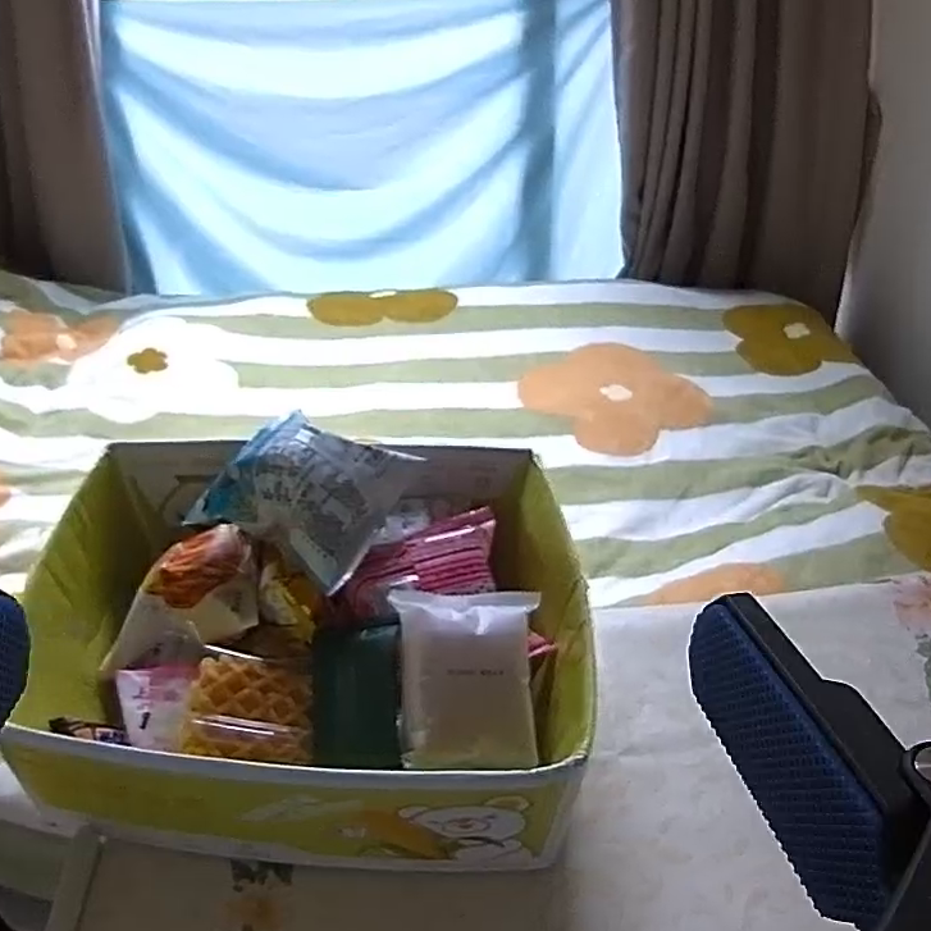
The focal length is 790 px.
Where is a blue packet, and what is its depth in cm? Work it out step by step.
Location: (304, 492)
Edge pixels: (230, 452), (384, 531)
Apparent size = √((384 - 230)² + (531 - 452)²) = 173 px
Physical size ≈ 11.0 cm
Depth = focal length · physical size / apparent size = 790 · 11.0 / 173 = 50.2 cm
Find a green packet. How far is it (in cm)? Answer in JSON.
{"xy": [355, 710], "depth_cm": 40.4}
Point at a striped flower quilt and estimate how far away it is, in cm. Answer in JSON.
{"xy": [364, 383], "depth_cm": 124.9}
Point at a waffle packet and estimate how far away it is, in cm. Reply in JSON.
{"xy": [246, 710], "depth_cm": 41.1}
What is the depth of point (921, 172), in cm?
118.5
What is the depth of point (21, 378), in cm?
127.2
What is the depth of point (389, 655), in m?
0.420
